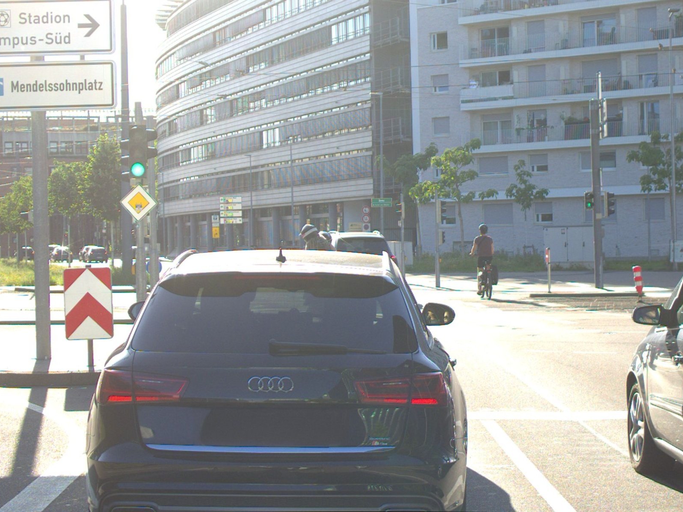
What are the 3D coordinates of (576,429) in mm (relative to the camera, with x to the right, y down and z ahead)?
(1858, 1368, 11554)

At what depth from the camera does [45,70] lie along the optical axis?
1649 centimetres

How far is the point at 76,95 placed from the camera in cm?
1648

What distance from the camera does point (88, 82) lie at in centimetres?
1648

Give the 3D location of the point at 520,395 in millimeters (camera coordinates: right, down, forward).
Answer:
(1690, 1315, 13836)

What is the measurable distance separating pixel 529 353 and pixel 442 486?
12.1 meters

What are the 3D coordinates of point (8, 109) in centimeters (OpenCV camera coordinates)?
(-377, -164, 1656)

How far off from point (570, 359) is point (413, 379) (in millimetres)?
11397

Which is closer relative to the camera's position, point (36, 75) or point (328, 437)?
point (328, 437)

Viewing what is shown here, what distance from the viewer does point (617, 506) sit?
8.25 meters

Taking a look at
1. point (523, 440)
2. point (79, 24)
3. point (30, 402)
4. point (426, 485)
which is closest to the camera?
point (426, 485)

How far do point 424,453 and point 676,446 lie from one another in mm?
2894

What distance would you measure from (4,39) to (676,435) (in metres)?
10.4

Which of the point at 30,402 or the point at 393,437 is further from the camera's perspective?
the point at 30,402

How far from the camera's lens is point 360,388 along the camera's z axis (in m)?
6.43

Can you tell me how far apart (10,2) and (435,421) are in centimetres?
1154

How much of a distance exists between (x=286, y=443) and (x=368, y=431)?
0.36m

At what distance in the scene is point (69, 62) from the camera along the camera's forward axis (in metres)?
16.6

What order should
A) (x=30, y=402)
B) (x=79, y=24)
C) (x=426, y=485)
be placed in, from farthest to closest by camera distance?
(x=79, y=24), (x=30, y=402), (x=426, y=485)

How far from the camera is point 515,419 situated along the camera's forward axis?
39.9 ft

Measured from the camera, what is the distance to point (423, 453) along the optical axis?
634 centimetres

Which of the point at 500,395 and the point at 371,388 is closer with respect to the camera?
the point at 371,388

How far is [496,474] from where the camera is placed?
30.8 feet
